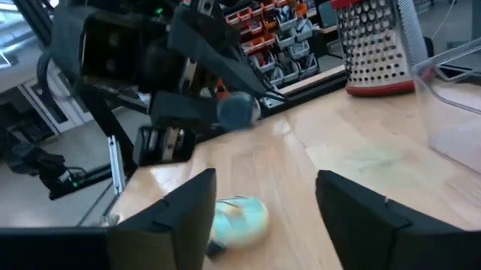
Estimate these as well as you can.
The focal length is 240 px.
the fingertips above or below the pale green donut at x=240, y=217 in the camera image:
Above.
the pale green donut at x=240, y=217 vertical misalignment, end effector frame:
14.1 centimetres down.
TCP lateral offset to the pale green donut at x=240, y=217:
1.2 centimetres to the left.
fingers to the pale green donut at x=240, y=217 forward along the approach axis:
14.6 centimetres.
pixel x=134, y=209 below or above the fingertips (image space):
Below.
